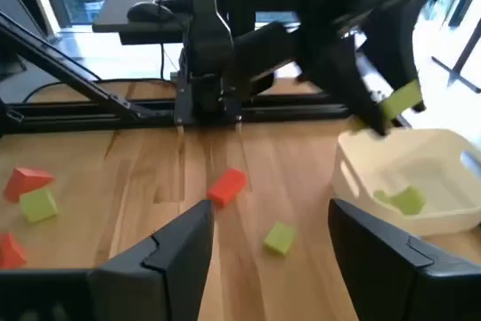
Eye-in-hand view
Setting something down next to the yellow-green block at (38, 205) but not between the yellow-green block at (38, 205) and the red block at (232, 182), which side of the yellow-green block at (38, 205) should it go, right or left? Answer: Left.
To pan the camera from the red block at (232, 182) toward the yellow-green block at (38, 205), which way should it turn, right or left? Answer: Left.
